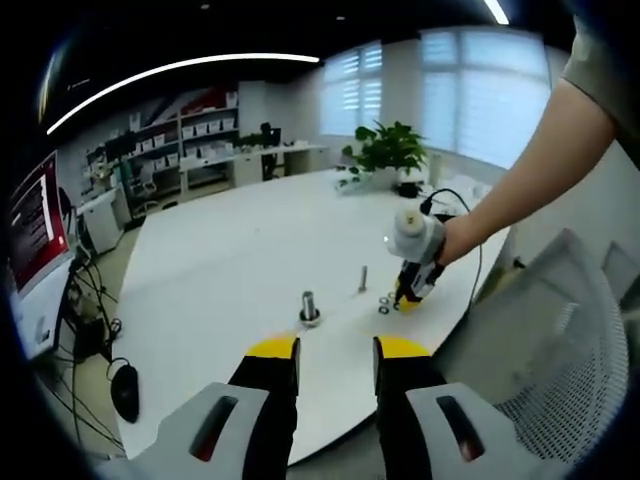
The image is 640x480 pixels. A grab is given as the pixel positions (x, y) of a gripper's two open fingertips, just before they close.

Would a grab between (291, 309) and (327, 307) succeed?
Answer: Yes

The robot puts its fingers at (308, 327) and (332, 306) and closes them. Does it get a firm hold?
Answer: No

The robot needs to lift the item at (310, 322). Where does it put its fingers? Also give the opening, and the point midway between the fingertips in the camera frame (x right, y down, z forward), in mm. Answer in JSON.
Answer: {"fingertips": [[297, 309], [321, 308]], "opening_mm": 40, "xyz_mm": [-40, 107, 336]}

